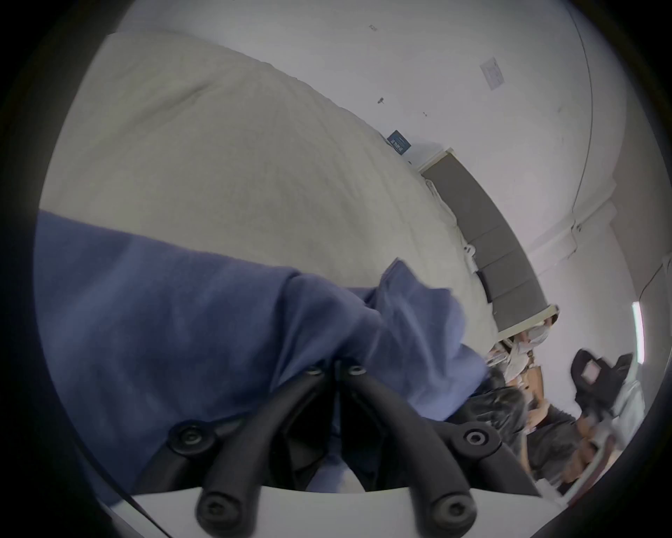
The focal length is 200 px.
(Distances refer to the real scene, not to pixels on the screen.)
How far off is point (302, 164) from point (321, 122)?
235mm

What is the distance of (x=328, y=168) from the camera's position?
242 millimetres

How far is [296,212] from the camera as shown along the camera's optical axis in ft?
0.524

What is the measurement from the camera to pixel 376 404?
6.2 centimetres

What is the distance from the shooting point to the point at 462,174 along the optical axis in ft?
3.263

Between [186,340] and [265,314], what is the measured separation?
1.70 inches

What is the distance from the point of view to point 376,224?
10.36 inches

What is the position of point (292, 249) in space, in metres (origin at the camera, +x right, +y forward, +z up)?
(-0.032, 0.139, 0.014)

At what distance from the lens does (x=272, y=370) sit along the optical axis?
0.307 ft

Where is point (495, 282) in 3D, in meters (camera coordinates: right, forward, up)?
(0.770, 0.765, -0.064)

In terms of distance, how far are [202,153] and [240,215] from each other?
0.219 ft

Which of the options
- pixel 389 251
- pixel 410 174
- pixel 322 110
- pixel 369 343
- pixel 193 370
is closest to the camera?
pixel 193 370

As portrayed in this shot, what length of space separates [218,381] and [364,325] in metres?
0.086

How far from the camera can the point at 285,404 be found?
2.40 inches

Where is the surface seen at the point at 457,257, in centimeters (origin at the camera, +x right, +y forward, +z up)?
(45.7, 65.9, 4.6)

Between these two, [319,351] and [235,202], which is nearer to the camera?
[319,351]

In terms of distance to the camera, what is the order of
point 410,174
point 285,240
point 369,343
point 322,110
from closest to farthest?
point 369,343 < point 285,240 < point 322,110 < point 410,174

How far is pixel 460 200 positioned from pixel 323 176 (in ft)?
3.630

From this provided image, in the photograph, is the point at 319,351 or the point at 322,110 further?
the point at 322,110

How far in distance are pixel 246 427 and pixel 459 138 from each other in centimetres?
170.1

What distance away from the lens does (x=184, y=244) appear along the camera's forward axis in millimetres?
85

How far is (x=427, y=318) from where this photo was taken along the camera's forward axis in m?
0.143

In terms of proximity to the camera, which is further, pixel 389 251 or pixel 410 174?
pixel 410 174
